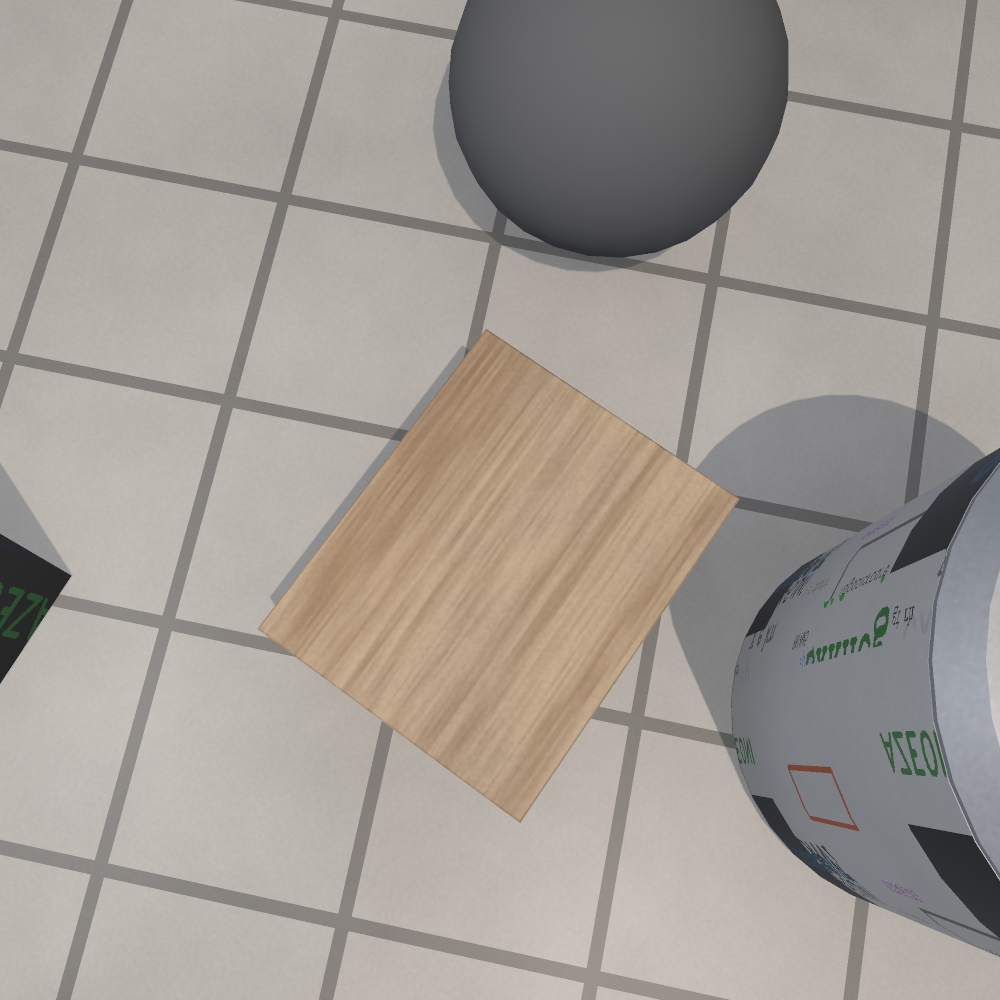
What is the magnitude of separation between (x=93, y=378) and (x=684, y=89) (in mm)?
138

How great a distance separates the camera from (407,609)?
0.182 meters

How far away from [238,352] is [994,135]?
0.181m

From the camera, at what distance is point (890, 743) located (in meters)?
0.128

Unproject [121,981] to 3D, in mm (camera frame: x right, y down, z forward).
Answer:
(-73, 93, 206)

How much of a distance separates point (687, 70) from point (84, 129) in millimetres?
145

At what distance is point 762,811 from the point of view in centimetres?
20.8

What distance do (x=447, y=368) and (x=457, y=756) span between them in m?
0.092

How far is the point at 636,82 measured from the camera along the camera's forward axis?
0.181m

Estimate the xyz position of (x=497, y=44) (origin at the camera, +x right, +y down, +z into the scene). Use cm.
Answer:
(0.0, -8.1, 18.9)

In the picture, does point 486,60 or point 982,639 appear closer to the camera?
point 982,639

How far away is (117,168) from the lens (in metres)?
0.245

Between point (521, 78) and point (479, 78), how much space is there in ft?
0.035

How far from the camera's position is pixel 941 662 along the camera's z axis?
0.375 feet

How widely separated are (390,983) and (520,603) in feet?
0.274

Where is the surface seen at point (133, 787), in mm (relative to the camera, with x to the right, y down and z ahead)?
(-74, 58, 214)

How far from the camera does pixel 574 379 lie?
0.234 meters

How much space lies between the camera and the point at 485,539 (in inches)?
7.25

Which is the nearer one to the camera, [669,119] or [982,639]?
[982,639]

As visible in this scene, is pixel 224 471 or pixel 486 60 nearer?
pixel 486 60

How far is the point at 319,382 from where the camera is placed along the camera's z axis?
0.234 metres

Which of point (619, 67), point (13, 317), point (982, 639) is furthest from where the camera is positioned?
point (13, 317)

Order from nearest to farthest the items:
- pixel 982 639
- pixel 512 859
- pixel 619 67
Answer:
pixel 982 639 → pixel 619 67 → pixel 512 859
